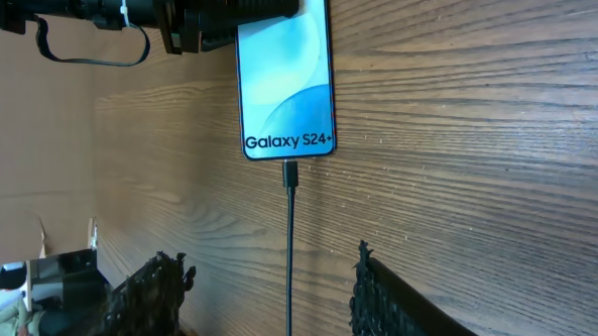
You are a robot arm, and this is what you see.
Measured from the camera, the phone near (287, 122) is 27.6cm away.
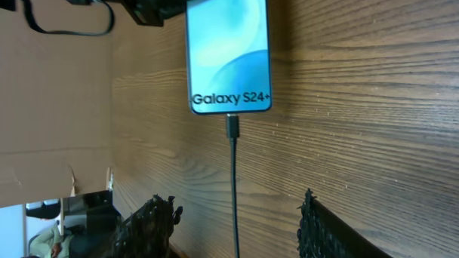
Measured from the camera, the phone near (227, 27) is 21.9cm away.
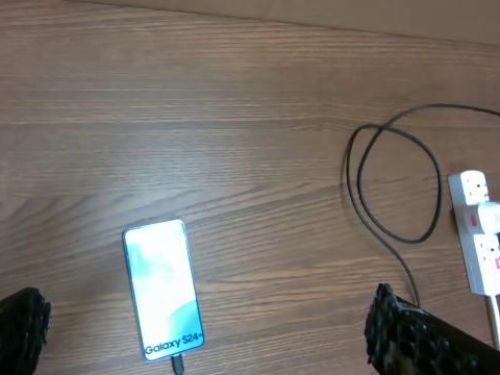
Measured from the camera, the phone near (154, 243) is 41.6cm away.
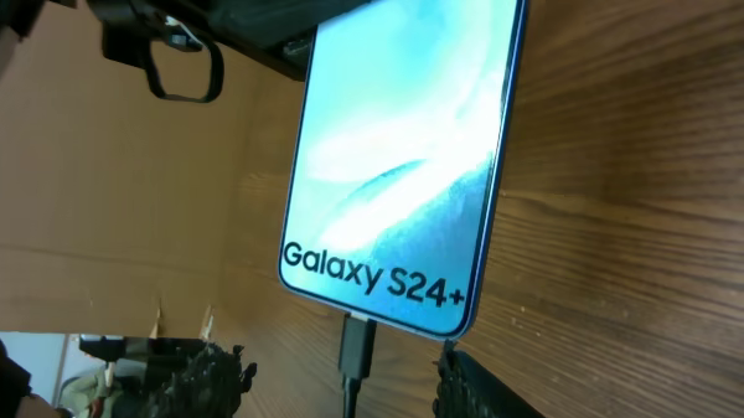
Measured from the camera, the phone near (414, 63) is 12.6cm away.
